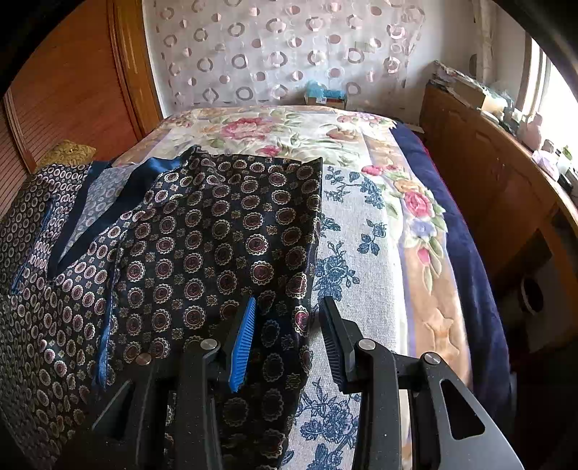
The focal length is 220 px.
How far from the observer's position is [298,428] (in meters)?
0.089

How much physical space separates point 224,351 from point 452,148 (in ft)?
5.512

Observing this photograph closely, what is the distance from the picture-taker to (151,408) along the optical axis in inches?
1.72

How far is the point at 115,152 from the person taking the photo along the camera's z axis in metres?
0.837

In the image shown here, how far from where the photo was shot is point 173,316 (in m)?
0.126

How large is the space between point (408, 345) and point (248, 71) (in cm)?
201.4

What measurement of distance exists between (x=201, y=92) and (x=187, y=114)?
0.775 metres

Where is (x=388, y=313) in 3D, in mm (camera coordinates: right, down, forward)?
(61, 40, 123)

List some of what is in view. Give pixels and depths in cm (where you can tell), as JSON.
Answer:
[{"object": "floral bed cover", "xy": [361, 235], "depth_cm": 15.4}, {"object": "wooden cabinet", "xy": [488, 181]}]

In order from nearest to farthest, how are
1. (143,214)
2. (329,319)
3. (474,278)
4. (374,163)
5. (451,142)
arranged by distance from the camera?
(329,319) < (143,214) < (474,278) < (374,163) < (451,142)

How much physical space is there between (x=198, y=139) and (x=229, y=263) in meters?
0.929

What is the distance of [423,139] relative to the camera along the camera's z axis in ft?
4.804

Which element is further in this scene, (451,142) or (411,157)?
(451,142)

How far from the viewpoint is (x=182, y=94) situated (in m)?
1.561

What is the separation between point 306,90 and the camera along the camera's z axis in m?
1.475

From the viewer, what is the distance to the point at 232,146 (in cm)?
79.0

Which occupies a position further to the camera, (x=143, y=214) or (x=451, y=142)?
(x=451, y=142)

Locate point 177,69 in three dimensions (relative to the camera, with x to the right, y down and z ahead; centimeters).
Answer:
(-100.5, -160.3, 135.5)
